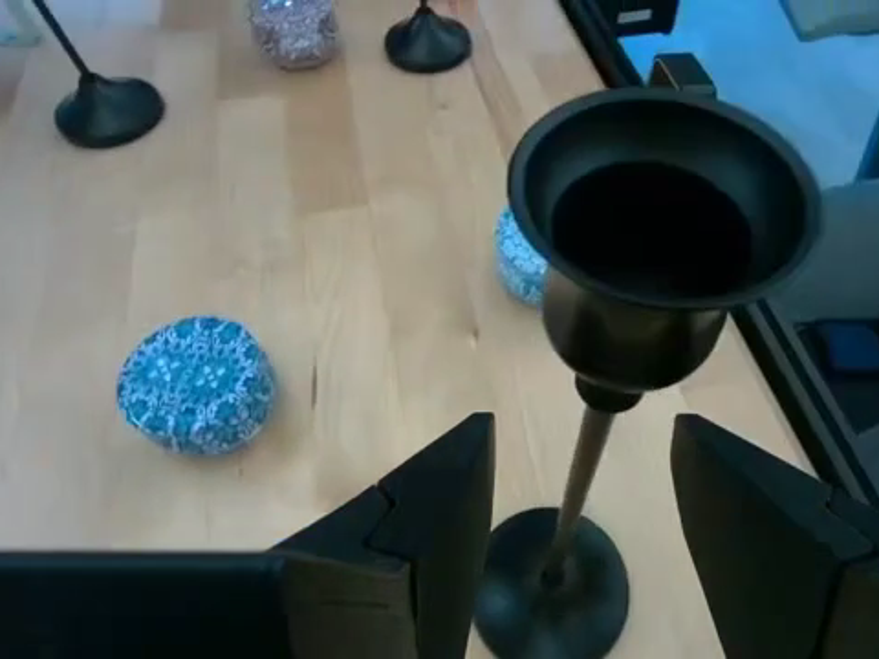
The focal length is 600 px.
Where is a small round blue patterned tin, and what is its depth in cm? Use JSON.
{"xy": [195, 392], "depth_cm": 26.6}
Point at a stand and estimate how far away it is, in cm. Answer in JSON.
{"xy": [112, 110], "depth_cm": 40.6}
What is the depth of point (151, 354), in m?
0.276
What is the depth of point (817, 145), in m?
1.553
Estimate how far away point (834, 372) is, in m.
0.680
